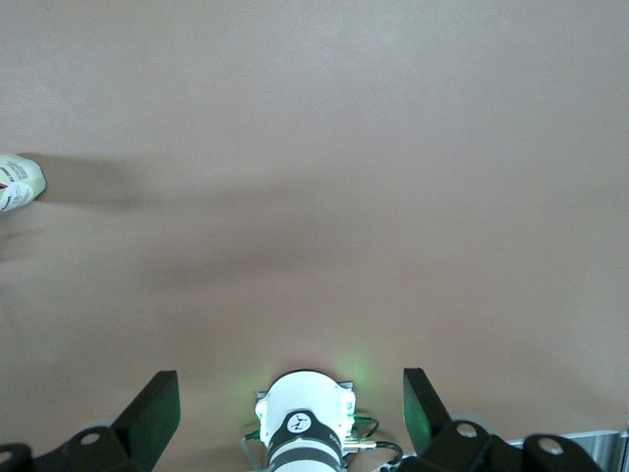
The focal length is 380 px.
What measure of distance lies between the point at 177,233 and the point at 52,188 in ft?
0.65

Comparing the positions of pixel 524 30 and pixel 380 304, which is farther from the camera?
pixel 380 304

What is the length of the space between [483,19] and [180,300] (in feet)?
2.06

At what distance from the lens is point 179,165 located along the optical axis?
1.877 ft

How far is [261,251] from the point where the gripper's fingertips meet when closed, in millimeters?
466

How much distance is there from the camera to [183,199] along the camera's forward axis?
0.59m

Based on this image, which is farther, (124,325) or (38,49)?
(124,325)

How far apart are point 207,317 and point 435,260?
15.80 inches

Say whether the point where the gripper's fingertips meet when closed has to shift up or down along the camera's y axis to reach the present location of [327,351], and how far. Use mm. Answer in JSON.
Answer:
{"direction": "down", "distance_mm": 147}

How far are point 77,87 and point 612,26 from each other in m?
0.75

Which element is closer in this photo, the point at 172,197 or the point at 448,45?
the point at 448,45

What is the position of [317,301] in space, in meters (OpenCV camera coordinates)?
(0.002, 0.110, 0.654)

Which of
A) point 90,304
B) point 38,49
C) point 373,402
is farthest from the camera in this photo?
point 373,402

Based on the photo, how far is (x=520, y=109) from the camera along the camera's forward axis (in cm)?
55.5

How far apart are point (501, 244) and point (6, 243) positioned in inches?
31.77

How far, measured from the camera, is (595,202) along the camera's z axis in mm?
605

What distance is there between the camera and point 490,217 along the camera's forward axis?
24.05 inches

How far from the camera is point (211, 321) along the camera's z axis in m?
0.66

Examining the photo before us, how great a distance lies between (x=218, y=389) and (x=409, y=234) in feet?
1.49

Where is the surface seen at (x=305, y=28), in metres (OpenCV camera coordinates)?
(-0.016, -0.285, 0.514)

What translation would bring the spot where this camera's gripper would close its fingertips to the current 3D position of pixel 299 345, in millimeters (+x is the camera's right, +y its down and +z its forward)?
(-21, 134, 520)

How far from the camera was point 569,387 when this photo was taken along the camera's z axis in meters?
0.73

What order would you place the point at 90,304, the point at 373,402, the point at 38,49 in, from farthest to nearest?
the point at 373,402 > the point at 90,304 > the point at 38,49

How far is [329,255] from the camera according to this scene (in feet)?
2.06

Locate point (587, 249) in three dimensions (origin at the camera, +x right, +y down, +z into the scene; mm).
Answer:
(454, 20, 633)

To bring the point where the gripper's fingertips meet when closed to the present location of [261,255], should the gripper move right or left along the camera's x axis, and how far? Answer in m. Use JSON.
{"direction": "left", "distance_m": 0.079}

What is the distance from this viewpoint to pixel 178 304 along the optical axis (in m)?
0.65
